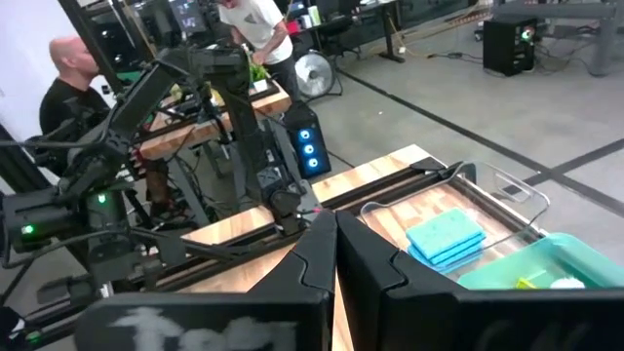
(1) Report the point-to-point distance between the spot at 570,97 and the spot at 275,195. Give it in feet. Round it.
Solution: 10
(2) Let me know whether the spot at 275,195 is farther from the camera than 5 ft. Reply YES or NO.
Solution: NO
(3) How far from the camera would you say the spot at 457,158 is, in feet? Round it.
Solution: 7
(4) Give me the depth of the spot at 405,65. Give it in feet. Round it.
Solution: 14
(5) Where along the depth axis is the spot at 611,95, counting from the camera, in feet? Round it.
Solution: 8
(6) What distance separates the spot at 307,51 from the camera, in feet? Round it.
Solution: 12
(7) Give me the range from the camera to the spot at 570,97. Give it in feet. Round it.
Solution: 8
